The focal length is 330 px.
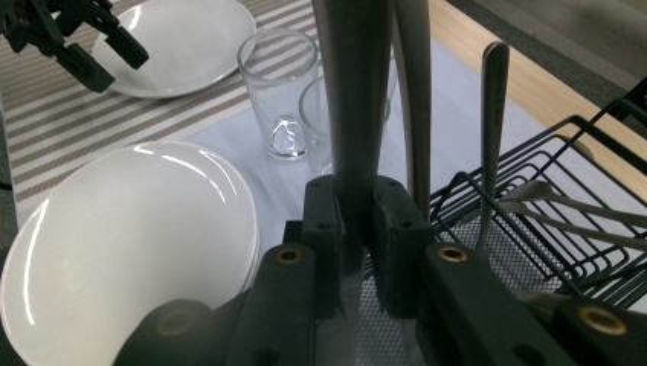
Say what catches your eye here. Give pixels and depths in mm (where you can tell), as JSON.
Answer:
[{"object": "metal utensil", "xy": [351, 115], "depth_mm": 74}, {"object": "black wire cutlery basket", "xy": [534, 199]}]

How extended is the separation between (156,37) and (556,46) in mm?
1601

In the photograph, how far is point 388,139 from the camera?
0.346 meters

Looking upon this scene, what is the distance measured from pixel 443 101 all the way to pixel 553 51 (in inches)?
55.06

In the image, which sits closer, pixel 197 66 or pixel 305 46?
pixel 305 46

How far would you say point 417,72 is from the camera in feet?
0.429

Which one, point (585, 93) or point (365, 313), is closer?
point (365, 313)

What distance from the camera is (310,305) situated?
0.187ft

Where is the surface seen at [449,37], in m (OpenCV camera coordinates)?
(0.176, -0.201, 0.457)

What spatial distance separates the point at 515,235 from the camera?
0.284 meters

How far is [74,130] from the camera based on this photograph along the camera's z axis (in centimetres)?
36.3

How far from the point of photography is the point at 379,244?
0.087m

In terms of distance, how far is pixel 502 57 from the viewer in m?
0.141

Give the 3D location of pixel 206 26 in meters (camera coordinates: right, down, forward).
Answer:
(-0.158, -0.212, 0.449)

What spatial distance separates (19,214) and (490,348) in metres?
0.409

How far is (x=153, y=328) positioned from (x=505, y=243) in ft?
0.966

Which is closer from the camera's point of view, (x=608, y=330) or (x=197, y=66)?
(x=608, y=330)

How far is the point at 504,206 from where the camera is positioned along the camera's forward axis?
215 millimetres
